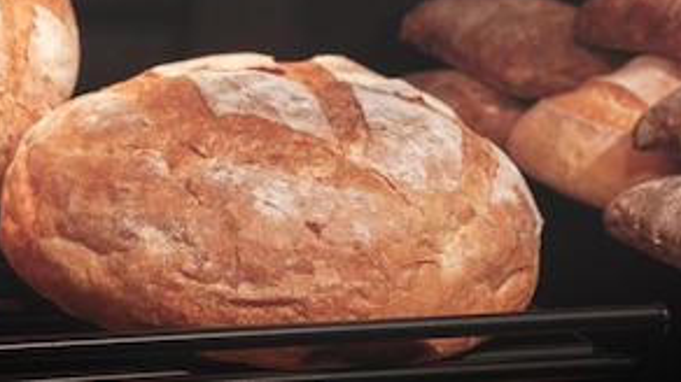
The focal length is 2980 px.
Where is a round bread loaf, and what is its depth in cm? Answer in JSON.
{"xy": [269, 203], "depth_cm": 132.2}
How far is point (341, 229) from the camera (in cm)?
132.4
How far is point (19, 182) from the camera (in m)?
1.366
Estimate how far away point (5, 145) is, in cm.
139.9
